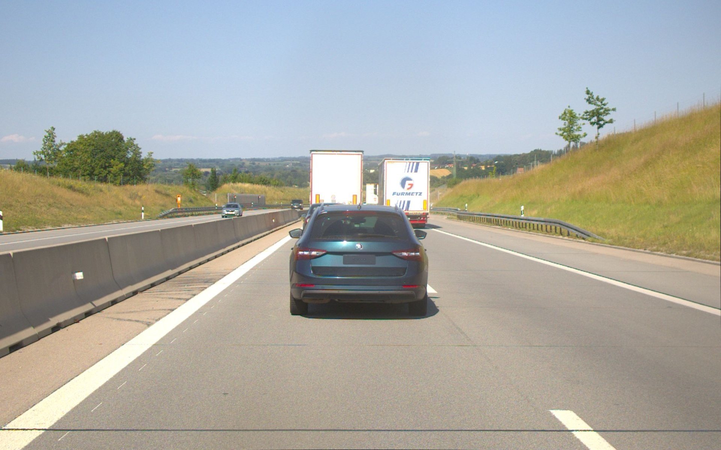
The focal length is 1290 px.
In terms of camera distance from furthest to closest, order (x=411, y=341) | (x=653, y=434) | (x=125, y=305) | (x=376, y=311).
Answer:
(x=125, y=305) > (x=376, y=311) > (x=411, y=341) > (x=653, y=434)

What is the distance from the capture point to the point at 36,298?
14.8 meters

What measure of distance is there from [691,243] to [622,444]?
31.6 meters

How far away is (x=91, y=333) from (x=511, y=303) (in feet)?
21.7

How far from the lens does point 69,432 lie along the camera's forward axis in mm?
8372

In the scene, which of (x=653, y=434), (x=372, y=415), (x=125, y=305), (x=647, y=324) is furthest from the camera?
(x=125, y=305)

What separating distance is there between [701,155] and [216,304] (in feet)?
142

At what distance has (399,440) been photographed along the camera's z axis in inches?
320

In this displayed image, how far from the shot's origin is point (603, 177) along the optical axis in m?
74.9

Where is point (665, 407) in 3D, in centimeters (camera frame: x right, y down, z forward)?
(230, 139, 960)

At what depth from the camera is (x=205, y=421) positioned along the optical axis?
28.9 feet

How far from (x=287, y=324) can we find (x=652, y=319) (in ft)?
15.6

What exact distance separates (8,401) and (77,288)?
7.38m

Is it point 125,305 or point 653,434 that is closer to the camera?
point 653,434

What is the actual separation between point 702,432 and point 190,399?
3.78 meters

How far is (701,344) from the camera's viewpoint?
1375 centimetres

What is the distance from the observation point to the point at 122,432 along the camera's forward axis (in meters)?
8.35

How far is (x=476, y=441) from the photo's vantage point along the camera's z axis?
7.98 meters

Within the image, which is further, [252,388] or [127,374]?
[127,374]

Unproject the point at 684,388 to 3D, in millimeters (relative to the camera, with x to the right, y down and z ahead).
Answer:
(2622, 1345, 10340)

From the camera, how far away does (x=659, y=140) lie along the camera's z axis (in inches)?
3136

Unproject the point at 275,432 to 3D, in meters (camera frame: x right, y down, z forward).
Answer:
(-0.54, 1.37, 8.39)

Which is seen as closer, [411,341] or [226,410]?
[226,410]
